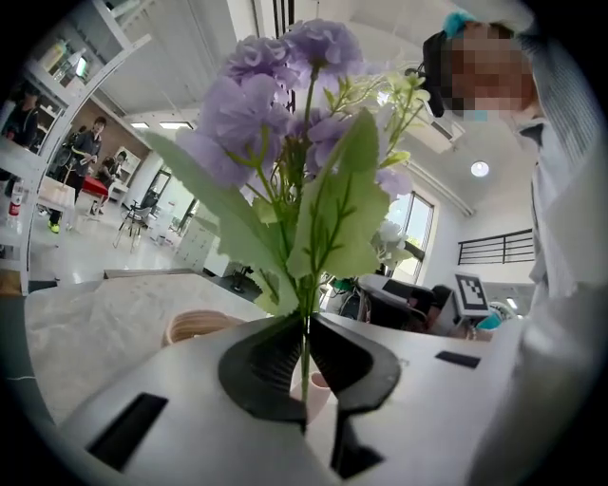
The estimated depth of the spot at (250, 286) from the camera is 9.4 ft.
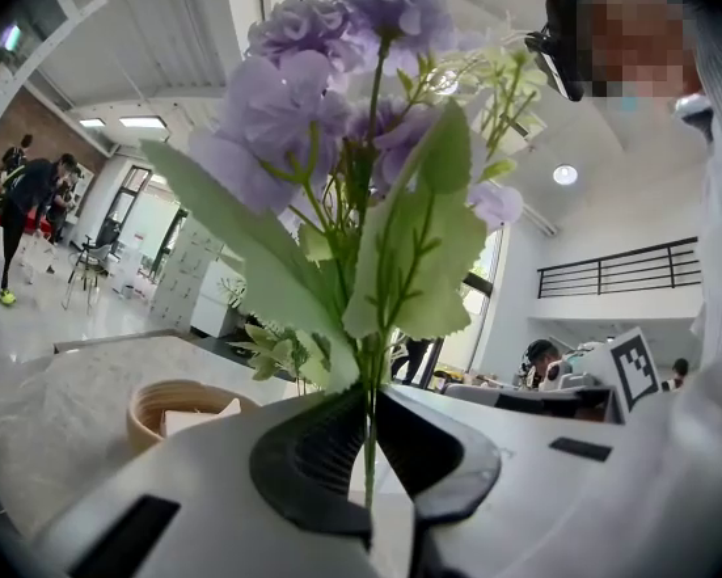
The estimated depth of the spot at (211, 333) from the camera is 7.9 ft.
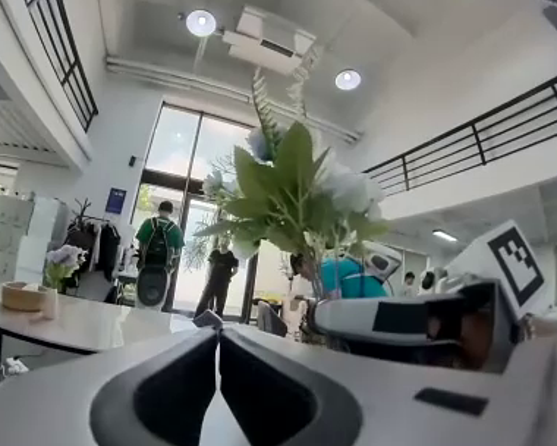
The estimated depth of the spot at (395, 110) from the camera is 15.7 ft.
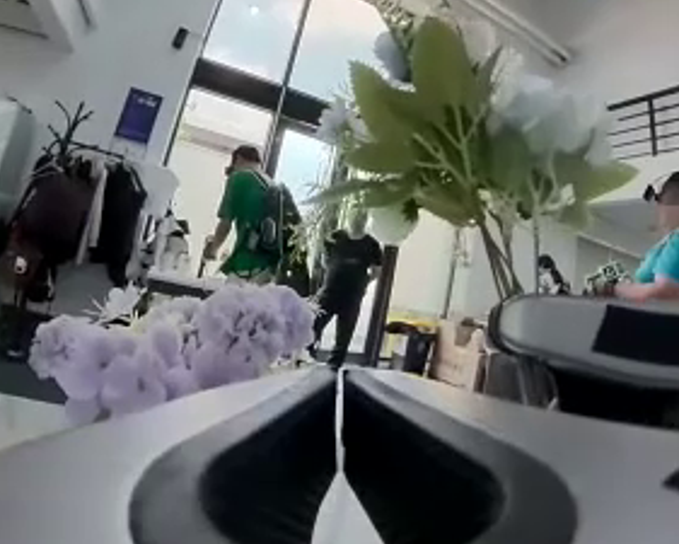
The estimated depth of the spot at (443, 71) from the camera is 0.5 ft.
